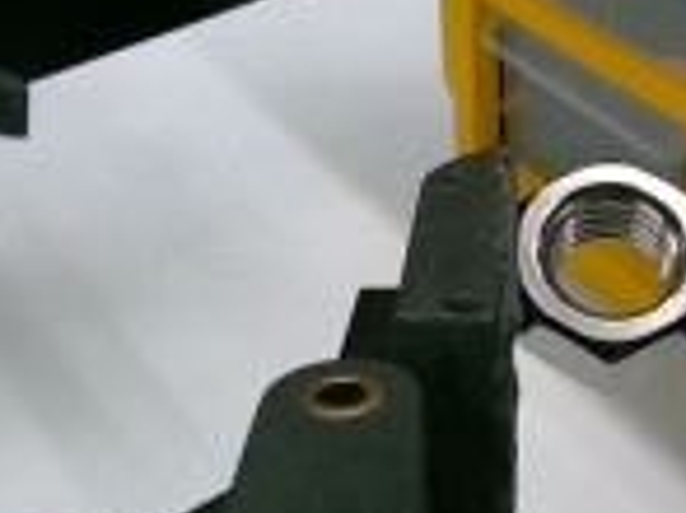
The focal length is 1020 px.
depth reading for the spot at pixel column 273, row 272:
18.5 inches
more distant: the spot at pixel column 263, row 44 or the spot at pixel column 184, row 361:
the spot at pixel column 263, row 44
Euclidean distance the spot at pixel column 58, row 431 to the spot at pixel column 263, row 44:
11.0 inches
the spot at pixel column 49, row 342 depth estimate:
17.9 inches
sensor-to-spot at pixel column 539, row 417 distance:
15.5 inches
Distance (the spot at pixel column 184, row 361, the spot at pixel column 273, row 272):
2.3 inches
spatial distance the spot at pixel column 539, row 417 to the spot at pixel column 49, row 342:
8.2 inches
